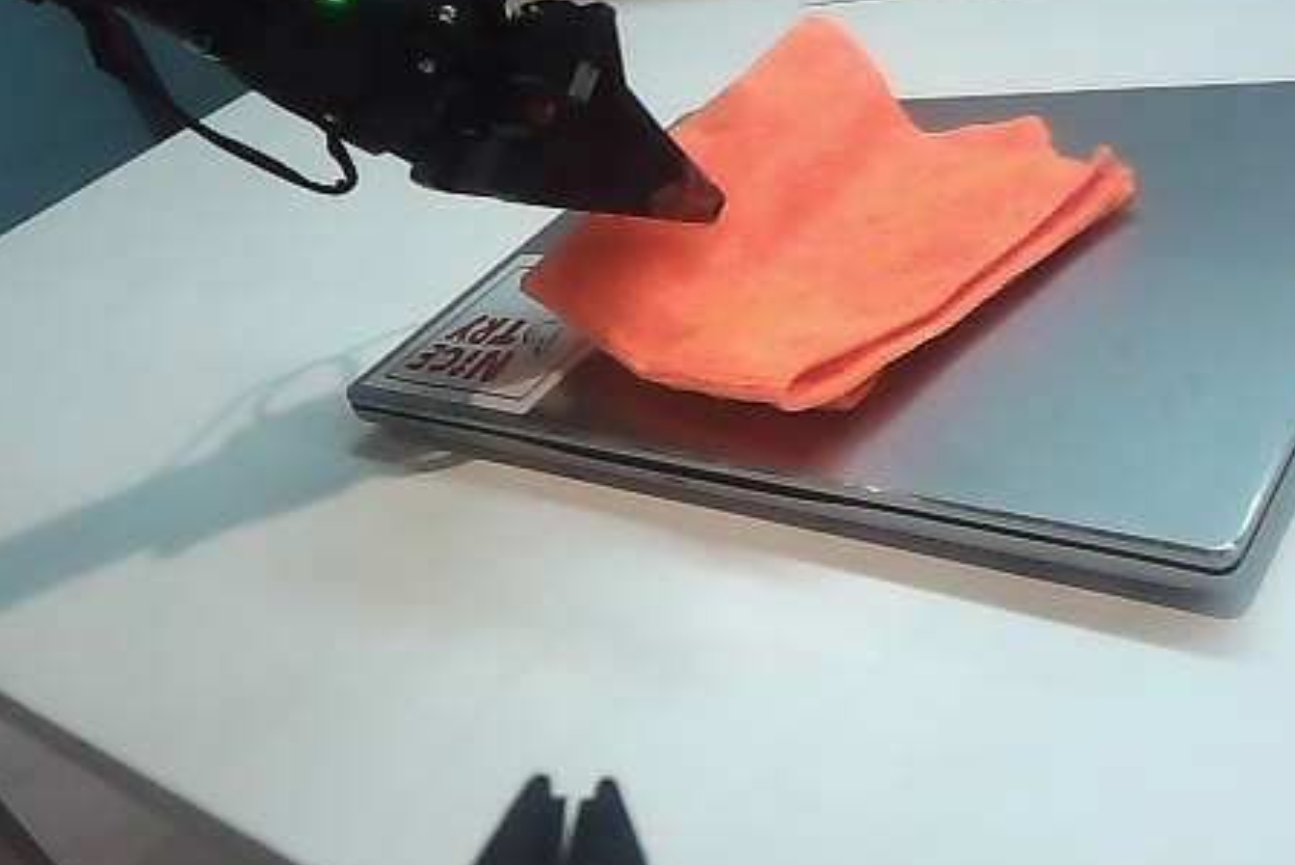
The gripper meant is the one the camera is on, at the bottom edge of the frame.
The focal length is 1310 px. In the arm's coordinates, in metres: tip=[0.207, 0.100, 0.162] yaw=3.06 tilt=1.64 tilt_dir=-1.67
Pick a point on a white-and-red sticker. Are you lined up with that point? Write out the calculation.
White-and-red sticker: pixel (495, 342)
Where the gripper would land if lowered straight down: below the image
Offset right in the image: about -0.114 m
Offset up in the image: about 0.353 m
Image right, in the arm's axes = (cos(yaw), sin(yaw)) = (cos(3.06), sin(3.06)) = (-0.997, 0.082)
Image up, in the arm's axes = (-sin(yaw), cos(yaw)) = (-0.082, -0.997)
Move = offset right * image right + offset up * image up = -0.114 * (-0.997, 0.082) + 0.353 * (-0.082, -0.997) = (0.085, -0.361) m
Goal = tip + move = (0.207, 0.100) + (0.085, -0.361) = (0.292, -0.261) m
Distance to move = sqrt(0.085^2 + (-0.361)^2) = 0.371 m
Lined up (within 0.02 m)? 0.371 >= 0.02, so no
